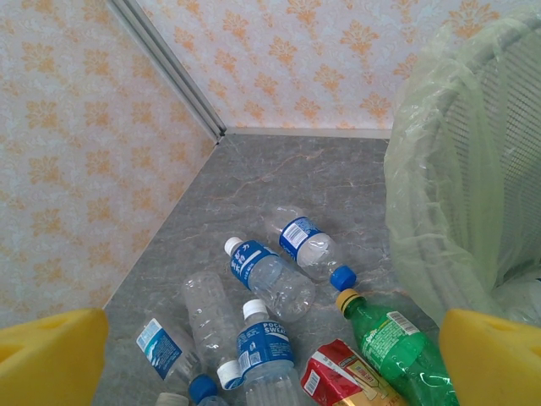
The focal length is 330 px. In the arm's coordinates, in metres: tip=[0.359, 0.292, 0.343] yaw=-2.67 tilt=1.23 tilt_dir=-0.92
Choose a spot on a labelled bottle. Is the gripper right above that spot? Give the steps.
Labelled bottle: at (286, 291)
Where the gripper would land: below the picture
Error right in the picture ≈ -0.112 m
Error up in the picture ≈ 0.152 m
Picture right, in the arm's axes = (cos(yaw), sin(yaw)) = (cos(-2.67), sin(-2.67)) = (-0.891, -0.454)
Picture up, in the arm's axes = (-sin(yaw), cos(yaw)) = (0.454, -0.891)
Move = error right × picture right + error up × picture up = -0.112 × (-0.891, -0.454) + 0.152 × (0.454, -0.891) = (0.169, -0.085) m
New position = tip + move = (0.359, 0.292) + (0.169, -0.085) = (0.528, 0.207) m
Distance to move = √(0.169² + (-0.085)²) = 0.189 m
Lined up (within 0.02 m)? 0.189 ≥ 0.02, so no
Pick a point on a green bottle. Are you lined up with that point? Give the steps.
Green bottle: at (401, 351)
Where the gripper would land: below the picture
Error right in the picture ≈ 0.004 m
Error up in the picture ≈ 0.067 m
Picture right, in the arm's axes = (cos(yaw), sin(yaw)) = (cos(-2.67), sin(-2.67)) = (-0.891, -0.454)
Picture up, in the arm's axes = (-sin(yaw), cos(yaw)) = (0.454, -0.891)
Move = error right × picture right + error up × picture up = 0.004 × (-0.891, -0.454) + 0.067 × (0.454, -0.891) = (0.027, -0.062) m
New position = tip + move = (0.359, 0.292) + (0.027, -0.062) = (0.386, 0.230) m
Distance to move = √(0.027² + (-0.062)²) = 0.068 m
Lined up (within 0.02 m)? 0.068 ≥ 0.02, so no
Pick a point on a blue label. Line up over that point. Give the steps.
Blue label: at (264, 342)
Where the gripper would land: below the picture
Error right in the picture ≈ -0.140 m
Error up in the picture ≈ 0.095 m
Picture right, in the arm's axes = (cos(yaw), sin(yaw)) = (cos(-2.67), sin(-2.67)) = (-0.891, -0.454)
Picture up, in the arm's axes = (-sin(yaw), cos(yaw)) = (0.454, -0.891)
Move = error right × picture right + error up × picture up = -0.140 × (-0.891, -0.454) + 0.095 × (0.454, -0.891) = (0.168, -0.021) m
New position = tip + move = (0.359, 0.292) + (0.168, -0.021) = (0.527, 0.271) m
Distance to move = √(0.168² + (-0.021)²) = 0.169 m
Lined up before moving (within 0.02 m)? 0.169 ≥ 0.02, so no
